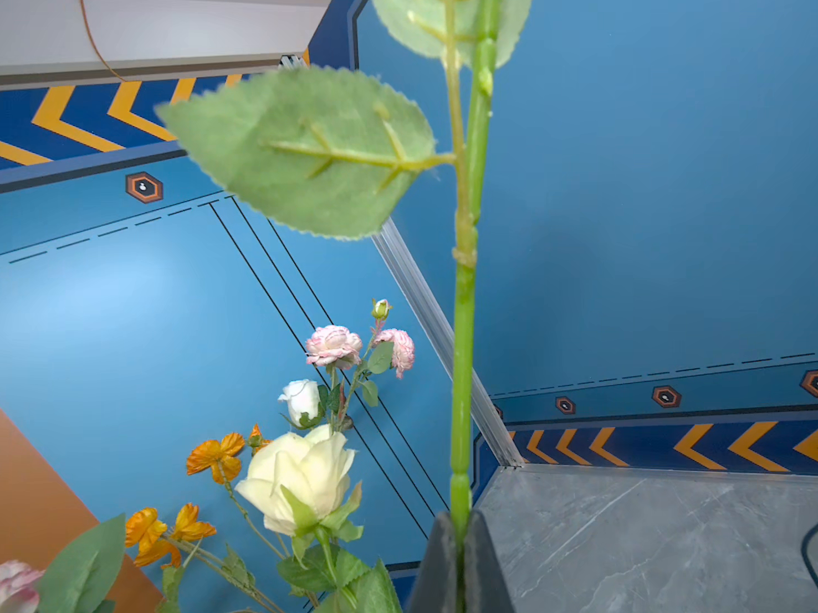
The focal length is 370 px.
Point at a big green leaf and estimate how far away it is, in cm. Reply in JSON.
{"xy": [80, 577], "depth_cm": 21.9}
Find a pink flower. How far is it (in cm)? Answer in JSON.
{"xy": [335, 346], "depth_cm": 51.0}
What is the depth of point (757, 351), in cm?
52.1
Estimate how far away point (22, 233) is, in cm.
46.0
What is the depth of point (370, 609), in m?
0.22
